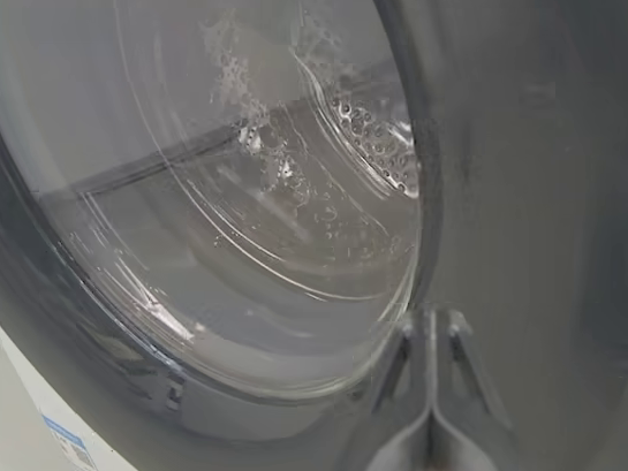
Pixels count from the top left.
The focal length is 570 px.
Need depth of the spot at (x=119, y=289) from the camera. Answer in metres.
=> 0.36
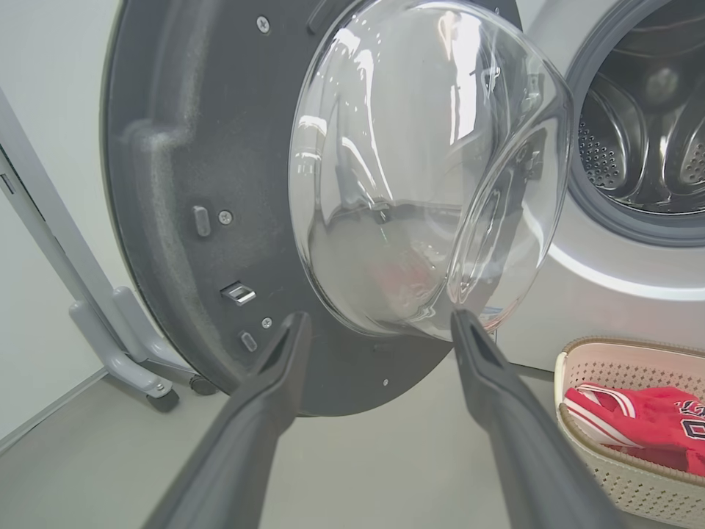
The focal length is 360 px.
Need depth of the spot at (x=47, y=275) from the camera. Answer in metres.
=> 0.74
